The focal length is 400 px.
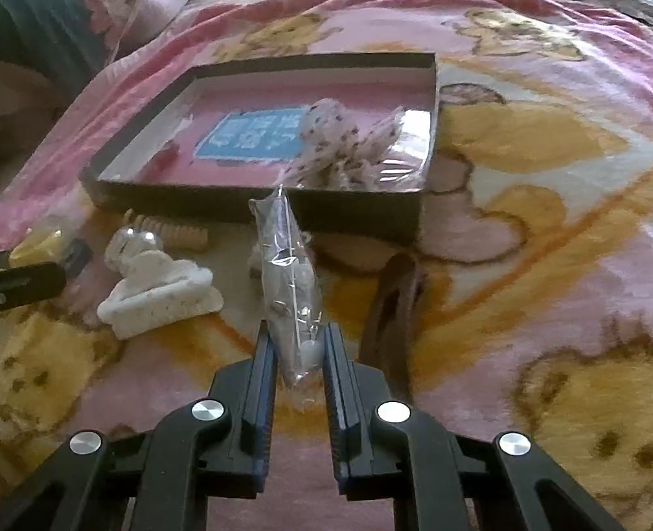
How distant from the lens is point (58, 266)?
0.17 meters

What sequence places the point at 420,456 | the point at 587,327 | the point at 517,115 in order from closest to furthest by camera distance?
the point at 420,456 → the point at 587,327 → the point at 517,115

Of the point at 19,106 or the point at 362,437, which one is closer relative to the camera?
the point at 362,437

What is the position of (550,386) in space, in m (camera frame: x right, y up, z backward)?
(0.115, -0.063, -0.173)

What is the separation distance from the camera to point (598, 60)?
1.254ft

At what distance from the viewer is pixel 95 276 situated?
0.27 meters

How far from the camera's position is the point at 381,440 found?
0.244 feet

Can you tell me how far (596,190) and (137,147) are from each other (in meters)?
0.43

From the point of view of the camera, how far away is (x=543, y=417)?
16.4 cm

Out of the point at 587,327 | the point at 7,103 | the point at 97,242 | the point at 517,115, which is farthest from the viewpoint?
the point at 7,103

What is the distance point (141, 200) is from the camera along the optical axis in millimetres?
296

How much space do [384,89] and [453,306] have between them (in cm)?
26.2

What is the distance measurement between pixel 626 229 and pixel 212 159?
35.2 cm

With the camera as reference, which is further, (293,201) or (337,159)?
(337,159)

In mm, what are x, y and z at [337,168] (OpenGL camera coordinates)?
(8, 66, -267)

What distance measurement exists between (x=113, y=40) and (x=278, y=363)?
671 mm

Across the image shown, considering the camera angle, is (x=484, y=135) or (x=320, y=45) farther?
(x=320, y=45)

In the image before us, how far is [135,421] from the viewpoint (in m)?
0.19

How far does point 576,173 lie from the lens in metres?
0.27

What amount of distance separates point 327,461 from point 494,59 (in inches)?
18.06

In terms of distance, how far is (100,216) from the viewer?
32.7 centimetres

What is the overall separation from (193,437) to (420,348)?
6.13 inches

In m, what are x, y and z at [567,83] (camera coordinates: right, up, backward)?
(0.277, 0.196, -0.354)
